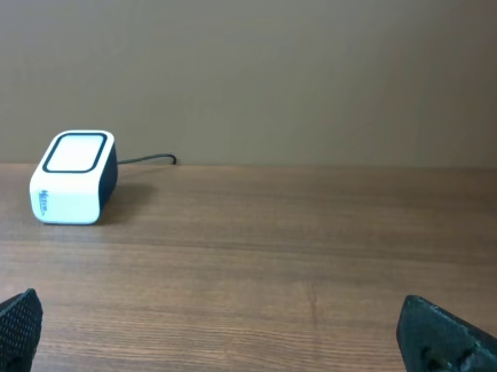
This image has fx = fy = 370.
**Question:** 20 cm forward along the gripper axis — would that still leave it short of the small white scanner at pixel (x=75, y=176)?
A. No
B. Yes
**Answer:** B. Yes

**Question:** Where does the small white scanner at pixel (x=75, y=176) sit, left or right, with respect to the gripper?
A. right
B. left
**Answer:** B. left

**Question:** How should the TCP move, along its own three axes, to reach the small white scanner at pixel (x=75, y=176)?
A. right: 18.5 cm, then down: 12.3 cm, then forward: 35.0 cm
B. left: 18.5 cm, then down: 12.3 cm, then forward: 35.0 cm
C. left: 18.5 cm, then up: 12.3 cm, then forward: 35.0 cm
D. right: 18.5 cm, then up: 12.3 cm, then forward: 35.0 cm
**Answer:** B. left: 18.5 cm, then down: 12.3 cm, then forward: 35.0 cm

